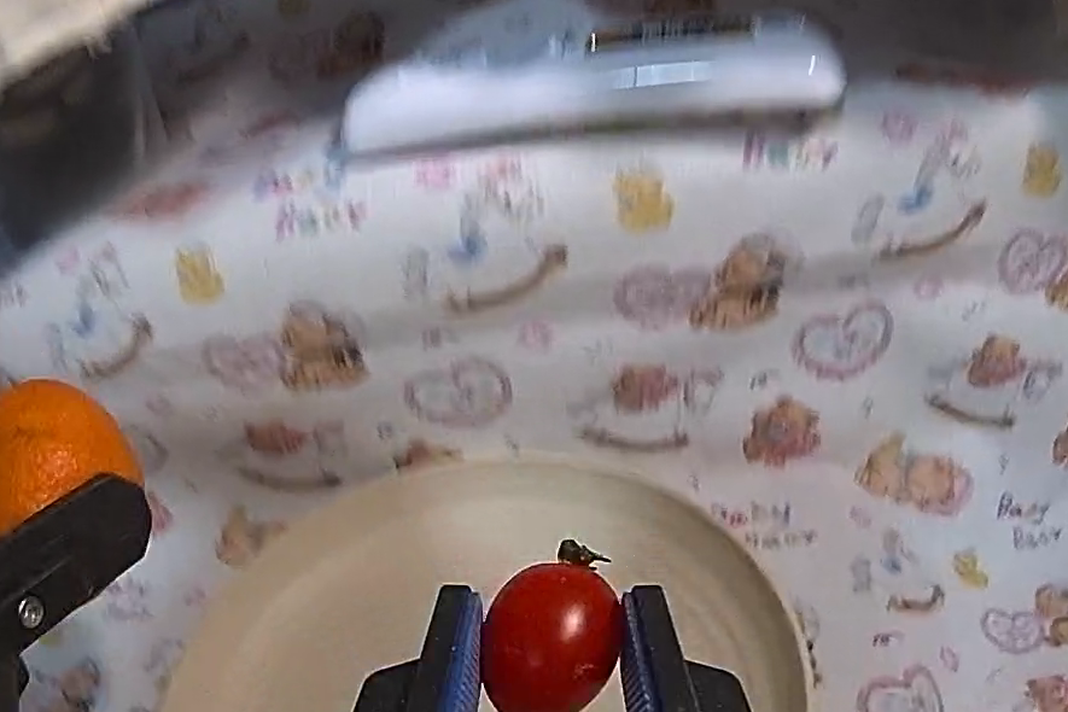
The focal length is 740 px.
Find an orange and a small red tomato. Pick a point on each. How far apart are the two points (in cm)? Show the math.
Orange: pixel (31, 462), depth ≈ 12.1 cm
Small red tomato: pixel (553, 646), depth ≈ 11.1 cm
Offset in the image plane ≈ 10.7 cm
Depth offset = 12.1 - 11.1 = 1.0 cm
Straight-line distance = sqrt(offset in the image plane^2 + depth offset^2) = sqrt(10.7^2 + 1.0^2) = 10.7 cm
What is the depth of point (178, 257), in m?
0.202
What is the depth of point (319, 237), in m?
0.198
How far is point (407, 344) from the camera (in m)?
0.225
